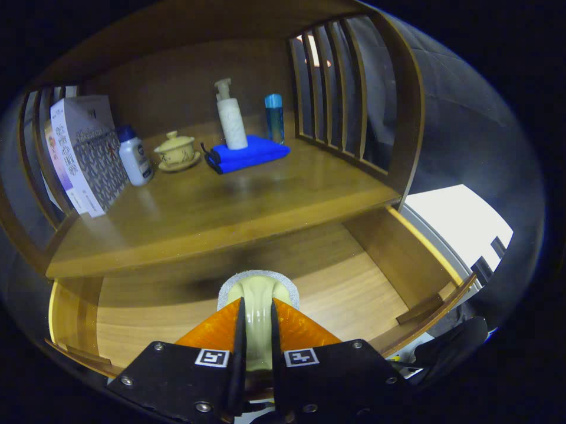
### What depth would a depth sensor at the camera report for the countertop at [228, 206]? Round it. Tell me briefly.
The depth is 22 centimeters.

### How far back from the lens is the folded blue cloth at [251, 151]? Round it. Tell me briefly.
The folded blue cloth at [251, 151] sits about 33 centimeters away.

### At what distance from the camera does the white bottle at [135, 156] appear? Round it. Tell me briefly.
About 25 centimeters.

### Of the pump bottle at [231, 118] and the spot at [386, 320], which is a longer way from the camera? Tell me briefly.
It's the pump bottle at [231, 118].

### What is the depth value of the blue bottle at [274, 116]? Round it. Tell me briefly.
34 centimeters or so.

